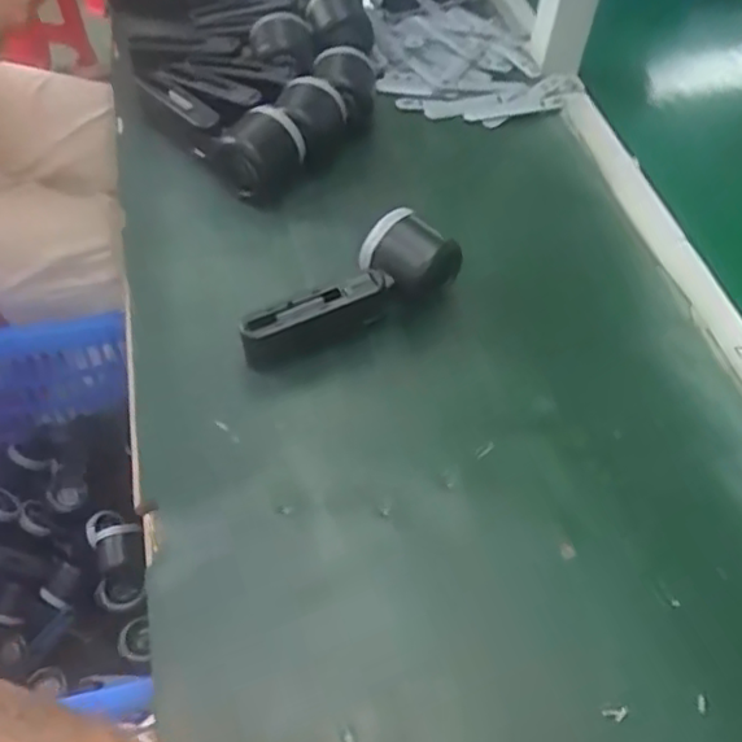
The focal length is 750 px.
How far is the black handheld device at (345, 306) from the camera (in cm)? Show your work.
Endpoints: (252, 367), (439, 232)
Actual span ~ 15.9 cm
Span in pixels = sqrt((439 - 252)**2 + (367 - 232)**2) = 231 px
Distance from the camera = focal length * actual span / span in pixels = 750 * 15.9 / 231 = 51.6 cm
